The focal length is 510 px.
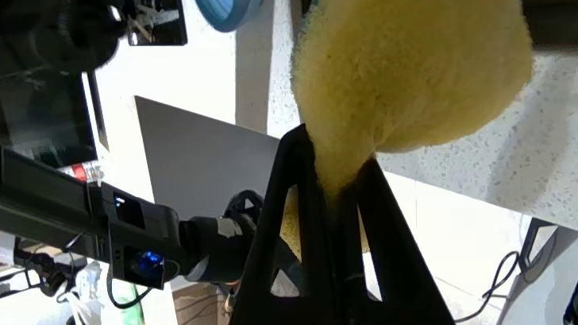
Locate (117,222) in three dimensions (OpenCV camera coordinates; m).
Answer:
(-0.178, 0.062, 0.522)

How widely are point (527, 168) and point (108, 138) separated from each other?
4.095ft

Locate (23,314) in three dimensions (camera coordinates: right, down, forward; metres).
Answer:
(-1.548, 0.883, 2.910)

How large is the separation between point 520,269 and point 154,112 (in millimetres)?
881

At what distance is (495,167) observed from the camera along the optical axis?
32.9cm

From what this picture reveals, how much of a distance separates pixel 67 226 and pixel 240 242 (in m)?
0.23

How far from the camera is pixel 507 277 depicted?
102.7 cm

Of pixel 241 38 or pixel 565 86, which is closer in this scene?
pixel 565 86

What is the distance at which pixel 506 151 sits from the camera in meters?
0.32

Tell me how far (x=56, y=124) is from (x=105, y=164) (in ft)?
0.61

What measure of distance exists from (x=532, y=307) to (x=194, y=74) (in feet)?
2.67

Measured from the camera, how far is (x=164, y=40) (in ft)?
2.67

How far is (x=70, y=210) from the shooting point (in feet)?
1.56

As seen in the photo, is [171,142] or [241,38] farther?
[171,142]

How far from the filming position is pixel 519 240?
1.09 m

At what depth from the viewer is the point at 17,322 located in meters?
2.87

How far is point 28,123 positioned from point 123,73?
0.39 m

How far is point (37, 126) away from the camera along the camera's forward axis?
4.259 feet

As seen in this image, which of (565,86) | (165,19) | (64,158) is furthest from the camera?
(64,158)

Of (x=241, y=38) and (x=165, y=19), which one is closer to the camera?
(x=241, y=38)

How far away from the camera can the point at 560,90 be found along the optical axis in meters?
0.28

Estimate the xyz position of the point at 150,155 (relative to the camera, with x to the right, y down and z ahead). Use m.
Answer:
(-0.337, -0.017, 1.230)

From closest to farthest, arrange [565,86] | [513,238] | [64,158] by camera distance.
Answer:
[565,86] < [513,238] < [64,158]
